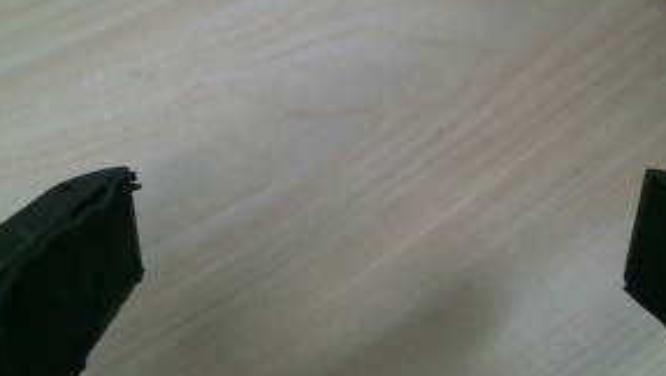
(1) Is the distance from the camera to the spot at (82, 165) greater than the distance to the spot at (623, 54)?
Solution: No
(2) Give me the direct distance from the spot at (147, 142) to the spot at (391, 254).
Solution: 2.6 in
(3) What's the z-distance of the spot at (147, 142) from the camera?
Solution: 4.9 in
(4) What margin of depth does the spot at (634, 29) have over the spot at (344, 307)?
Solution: 1.2 in
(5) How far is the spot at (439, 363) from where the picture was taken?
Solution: 4.7 in
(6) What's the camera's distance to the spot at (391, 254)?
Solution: 4.9 in
